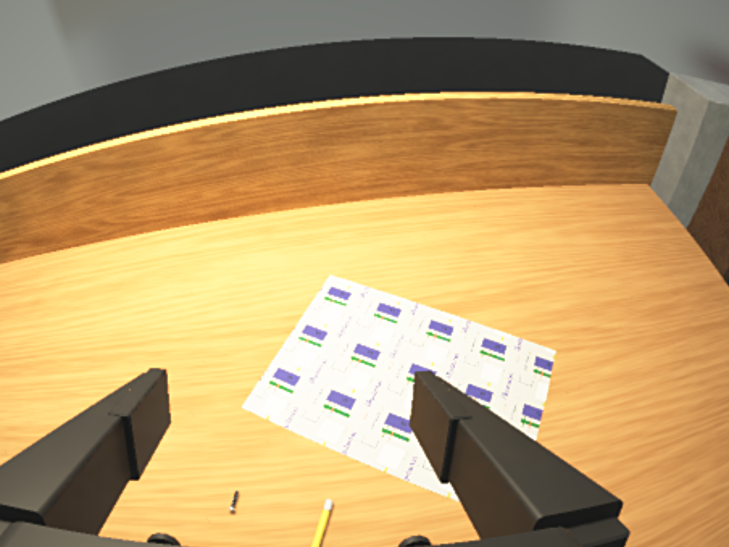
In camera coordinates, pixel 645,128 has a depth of twenty-six inches.
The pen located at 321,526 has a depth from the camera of fourteen inches.
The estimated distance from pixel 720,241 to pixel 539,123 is forty-six inches.
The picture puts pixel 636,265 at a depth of twenty-four inches.
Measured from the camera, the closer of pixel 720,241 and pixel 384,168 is pixel 384,168.
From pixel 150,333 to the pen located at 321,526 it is thirteen inches.
